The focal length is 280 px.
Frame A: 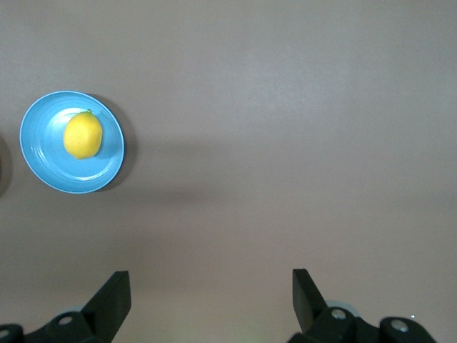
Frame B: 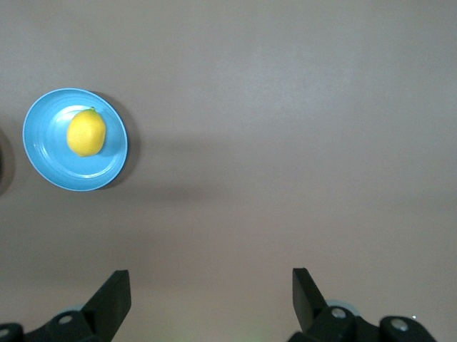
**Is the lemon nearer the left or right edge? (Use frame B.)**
left

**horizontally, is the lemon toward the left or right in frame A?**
left

